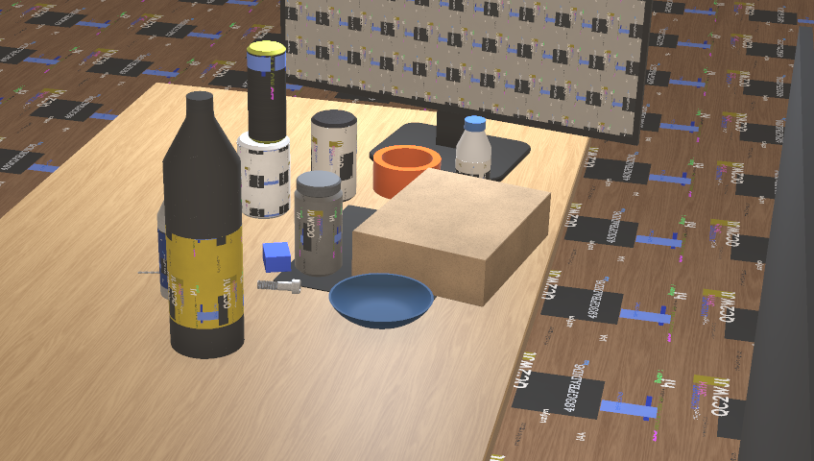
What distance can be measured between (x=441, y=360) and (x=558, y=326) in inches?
60.32

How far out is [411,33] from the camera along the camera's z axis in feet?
7.56

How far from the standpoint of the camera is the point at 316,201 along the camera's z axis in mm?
1918

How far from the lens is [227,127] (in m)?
2.45

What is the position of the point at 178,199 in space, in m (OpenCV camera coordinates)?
(-0.256, -0.035, 1.691)

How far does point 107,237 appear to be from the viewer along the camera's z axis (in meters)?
2.06

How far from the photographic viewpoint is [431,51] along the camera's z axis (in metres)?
2.30

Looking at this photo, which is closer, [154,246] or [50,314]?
[50,314]

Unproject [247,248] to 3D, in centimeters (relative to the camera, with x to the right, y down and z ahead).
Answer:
(-21.6, 2.4, 204.3)

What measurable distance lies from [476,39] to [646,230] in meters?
1.59

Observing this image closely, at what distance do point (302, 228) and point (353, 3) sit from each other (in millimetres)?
522

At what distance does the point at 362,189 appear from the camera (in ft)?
7.32

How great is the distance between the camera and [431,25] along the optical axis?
7.503ft

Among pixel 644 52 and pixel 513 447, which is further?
pixel 513 447

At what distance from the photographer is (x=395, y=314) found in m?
1.87

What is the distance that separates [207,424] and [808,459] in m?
0.67

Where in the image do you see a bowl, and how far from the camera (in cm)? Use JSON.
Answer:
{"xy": [381, 300], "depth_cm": 190.5}

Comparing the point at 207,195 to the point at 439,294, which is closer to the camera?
the point at 207,195
